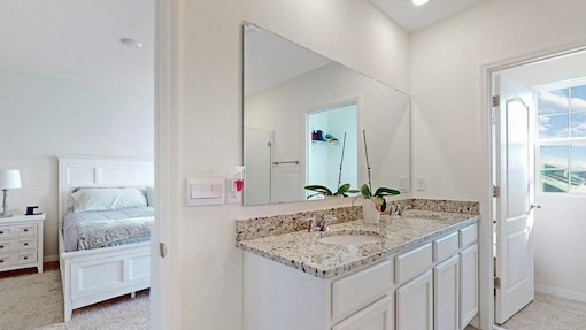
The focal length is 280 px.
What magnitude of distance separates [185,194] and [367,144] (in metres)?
1.46

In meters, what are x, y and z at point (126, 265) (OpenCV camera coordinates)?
(-1.53, 0.93, 2.60)

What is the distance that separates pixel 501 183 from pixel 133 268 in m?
3.31

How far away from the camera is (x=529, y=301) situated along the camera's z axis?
2548 mm

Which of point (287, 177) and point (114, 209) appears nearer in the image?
point (287, 177)

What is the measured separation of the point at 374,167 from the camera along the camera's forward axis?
7.37 feet

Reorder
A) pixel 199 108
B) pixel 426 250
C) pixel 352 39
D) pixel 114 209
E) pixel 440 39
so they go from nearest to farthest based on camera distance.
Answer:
pixel 199 108, pixel 426 250, pixel 352 39, pixel 440 39, pixel 114 209

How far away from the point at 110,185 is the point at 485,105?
487 cm

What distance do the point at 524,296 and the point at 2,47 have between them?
577 centimetres

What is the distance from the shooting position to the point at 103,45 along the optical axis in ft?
10.0

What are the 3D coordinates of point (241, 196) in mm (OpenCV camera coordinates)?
(-254, 158, 1414)

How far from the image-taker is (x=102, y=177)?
14.2ft

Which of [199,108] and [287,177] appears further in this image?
[287,177]

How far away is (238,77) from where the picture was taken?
1.44m

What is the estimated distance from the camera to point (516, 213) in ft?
7.91

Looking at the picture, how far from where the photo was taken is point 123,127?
4.63 meters

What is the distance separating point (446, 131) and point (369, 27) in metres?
1.09

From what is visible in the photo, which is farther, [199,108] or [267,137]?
[267,137]

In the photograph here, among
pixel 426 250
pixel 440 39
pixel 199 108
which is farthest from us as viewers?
pixel 440 39

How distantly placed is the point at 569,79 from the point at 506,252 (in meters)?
1.87

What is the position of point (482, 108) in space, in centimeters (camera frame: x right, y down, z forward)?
(151, -44, 224)

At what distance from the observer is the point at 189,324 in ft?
4.00

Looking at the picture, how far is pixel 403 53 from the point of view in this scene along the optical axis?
8.71ft
